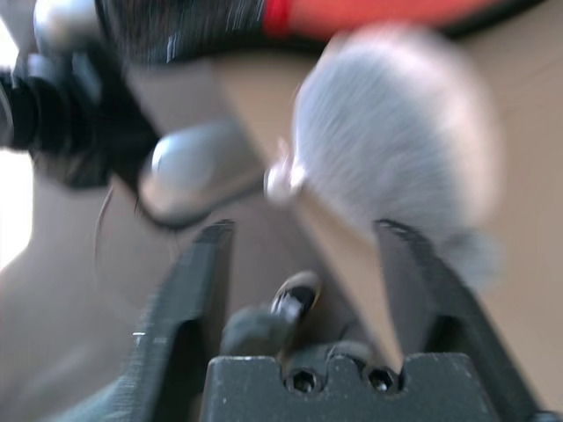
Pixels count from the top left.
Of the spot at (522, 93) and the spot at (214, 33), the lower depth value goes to the spot at (522, 93).
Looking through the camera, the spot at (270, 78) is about 21.1 cm away.
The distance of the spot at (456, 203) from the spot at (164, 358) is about 12.5 cm.
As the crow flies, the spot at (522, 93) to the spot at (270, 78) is 13.2 cm.
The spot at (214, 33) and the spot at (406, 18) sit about 10.7 cm from each other.
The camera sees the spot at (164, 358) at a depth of 8.1 cm.
